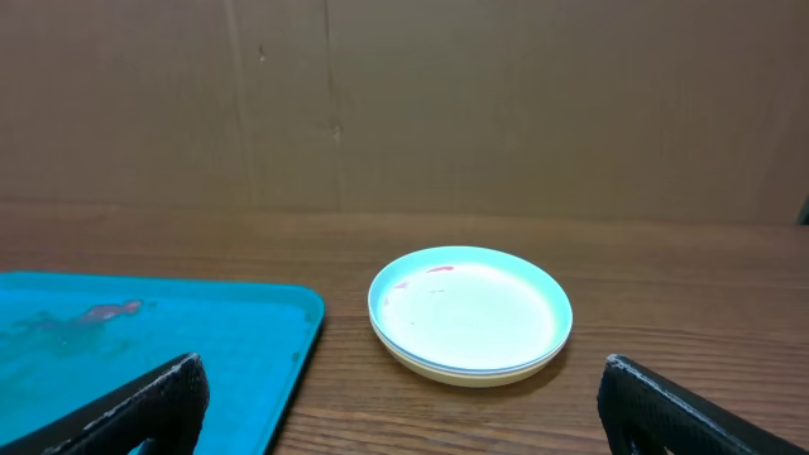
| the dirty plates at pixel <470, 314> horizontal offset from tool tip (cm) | right by 6.5 |
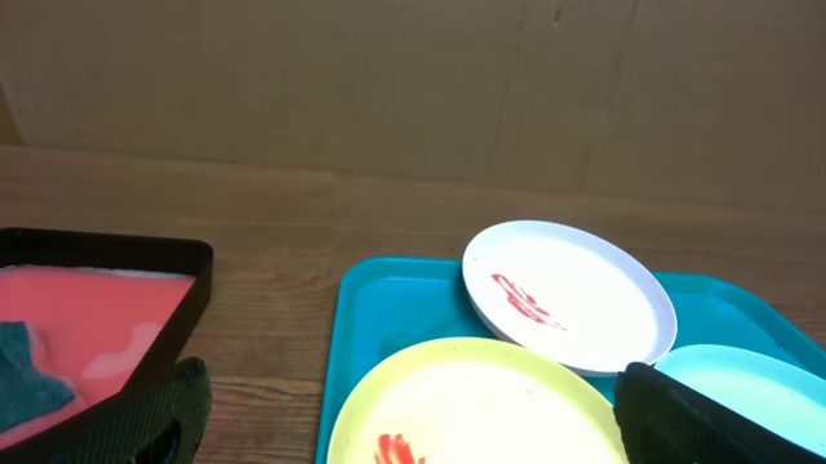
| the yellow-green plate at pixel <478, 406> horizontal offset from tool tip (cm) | right by 4.3 |
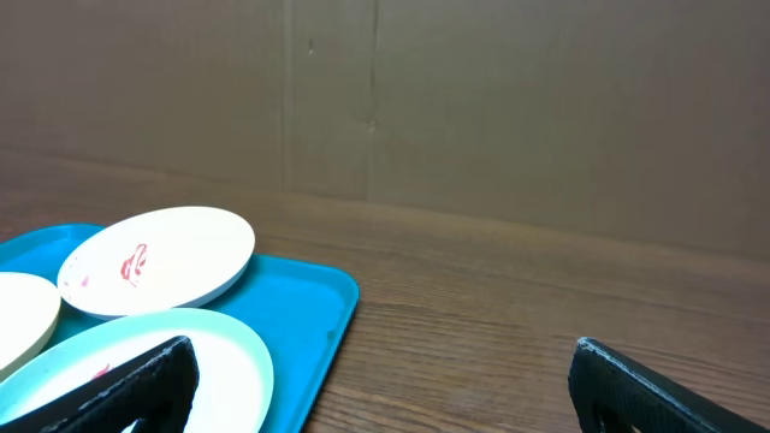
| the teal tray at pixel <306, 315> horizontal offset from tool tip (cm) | left by 7.5 |
